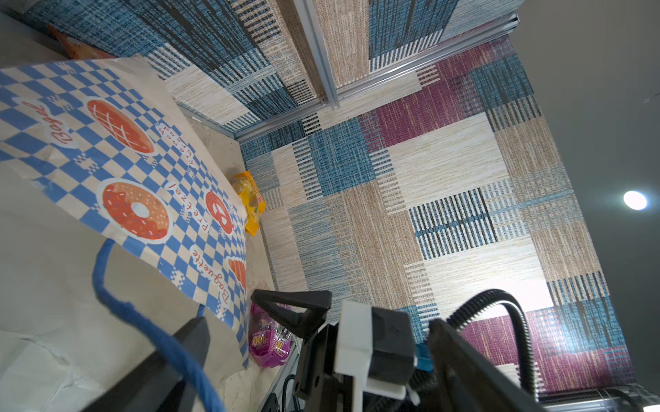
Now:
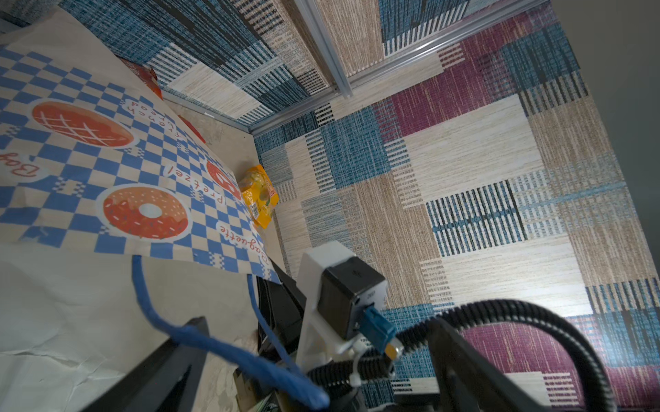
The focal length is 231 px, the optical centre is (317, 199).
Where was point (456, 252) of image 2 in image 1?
[437, 255]
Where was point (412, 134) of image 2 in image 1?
[395, 145]
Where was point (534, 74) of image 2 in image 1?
[498, 96]
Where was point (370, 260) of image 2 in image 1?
[357, 265]
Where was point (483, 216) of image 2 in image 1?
[459, 221]
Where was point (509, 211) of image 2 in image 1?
[482, 216]
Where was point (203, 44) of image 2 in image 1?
[199, 47]
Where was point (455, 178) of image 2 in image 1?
[434, 186]
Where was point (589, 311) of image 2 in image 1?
[550, 304]
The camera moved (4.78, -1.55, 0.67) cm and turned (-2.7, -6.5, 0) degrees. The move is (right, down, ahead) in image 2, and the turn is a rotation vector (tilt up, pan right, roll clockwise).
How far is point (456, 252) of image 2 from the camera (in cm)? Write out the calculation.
Match in image 1: (437, 255)
Lens distortion: small
Corrected for the turn = (437, 255) rotated by (2.7, 6.5, 0) degrees = (471, 247)
Parallax in x = 471 - 456 = 15 px
Pixels from centre = 471 - 317 = 154 px
Depth = (focal length * move right - pixels from centre * move ahead) / parallax = (231 * 4.78 - 154 * 0.67) / 15 = (1104.18 - 103.18) / 15 = 1001 / 15 = 66.7 cm
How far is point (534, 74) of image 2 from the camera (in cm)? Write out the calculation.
Match in image 1: (498, 96)
Lens distortion: small, but non-square pixels can throw off triangulation
Depth ≈ 61.1 cm
